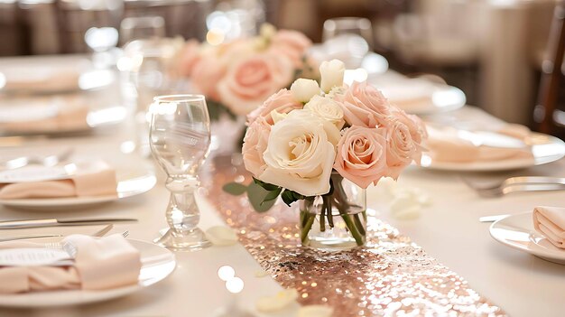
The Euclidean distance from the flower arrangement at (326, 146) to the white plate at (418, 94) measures 1.0m.
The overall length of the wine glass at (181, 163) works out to 0.2m.
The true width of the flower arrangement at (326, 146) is 0.2m.
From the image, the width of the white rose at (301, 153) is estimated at 0.1m.
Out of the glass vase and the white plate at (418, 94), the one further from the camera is the white plate.
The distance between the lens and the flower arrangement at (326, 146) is 1.4m.
